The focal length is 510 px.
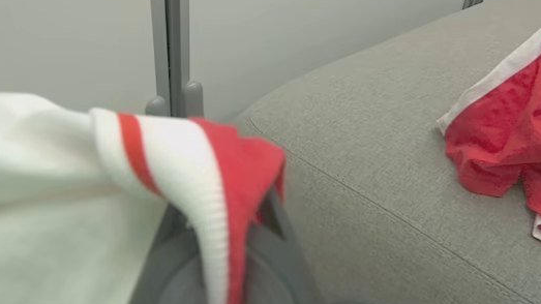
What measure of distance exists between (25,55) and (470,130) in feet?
1.70

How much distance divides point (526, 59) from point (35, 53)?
1.801 feet

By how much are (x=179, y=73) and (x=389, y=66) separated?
0.35 metres

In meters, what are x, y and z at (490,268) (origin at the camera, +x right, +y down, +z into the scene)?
(0.173, 0.091, 0.413)

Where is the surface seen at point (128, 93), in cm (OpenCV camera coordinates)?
(-21.7, -9.0, 75.9)

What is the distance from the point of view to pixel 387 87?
1.990 feet

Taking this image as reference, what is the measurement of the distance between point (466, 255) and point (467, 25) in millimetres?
492

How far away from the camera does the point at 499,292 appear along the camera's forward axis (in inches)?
15.94

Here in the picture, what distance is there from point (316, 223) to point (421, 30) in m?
0.45

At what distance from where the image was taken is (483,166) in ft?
1.44

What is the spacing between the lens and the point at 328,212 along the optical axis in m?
0.50

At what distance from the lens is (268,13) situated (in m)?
0.92

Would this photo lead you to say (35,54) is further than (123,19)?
No

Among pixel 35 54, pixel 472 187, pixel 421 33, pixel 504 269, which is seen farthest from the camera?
pixel 421 33

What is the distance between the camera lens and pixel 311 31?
103.8 centimetres

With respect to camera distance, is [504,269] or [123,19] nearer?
[504,269]

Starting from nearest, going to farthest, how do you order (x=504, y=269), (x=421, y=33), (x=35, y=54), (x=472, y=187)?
(x=504, y=269), (x=472, y=187), (x=35, y=54), (x=421, y=33)

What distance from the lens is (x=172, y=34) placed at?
2.561 feet

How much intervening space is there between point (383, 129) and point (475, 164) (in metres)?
0.11

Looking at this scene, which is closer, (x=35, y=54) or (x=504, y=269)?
(x=504, y=269)

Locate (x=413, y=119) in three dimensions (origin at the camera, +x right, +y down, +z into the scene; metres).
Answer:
(0.151, -0.035, 0.546)

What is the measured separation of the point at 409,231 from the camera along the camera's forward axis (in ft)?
1.48

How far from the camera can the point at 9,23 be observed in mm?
573
